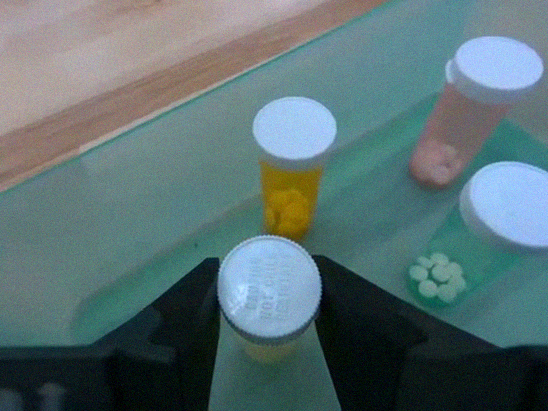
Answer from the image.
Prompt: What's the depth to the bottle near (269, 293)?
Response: 0.097 metres

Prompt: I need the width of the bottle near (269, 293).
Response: 0.029 metres

